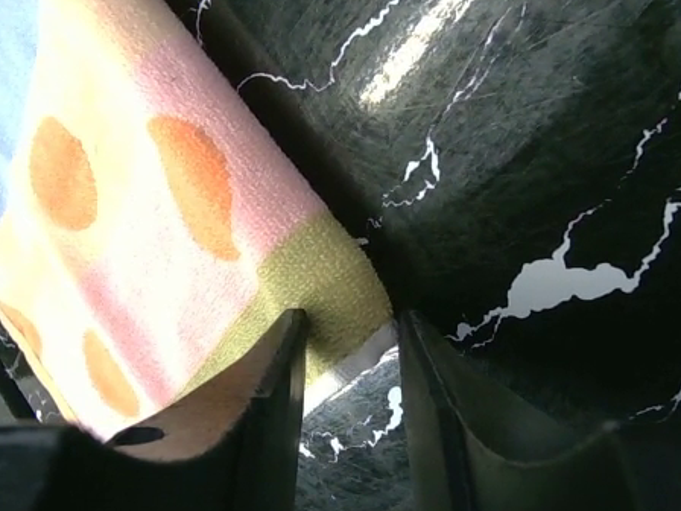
What's the camera's distance to the spot at pixel <458, 160>? Reply in plain English.
=> 12.7 cm.
camera to the spot at pixel <61, 317> distance pls
Reply in plain English.
=> Approximately 26.6 cm.
What distance is the spot at pixel <655, 415> from the camera at? Reply in plain English.
=> The spot at pixel <655, 415> sits about 11.9 cm away.
Find the distance between the spot at pixel <250, 69> and the camera. Reply in plain English.
=> Around 15.7 cm.
The spot at pixel <143, 108>: less than 20 cm from camera?
=> Yes.
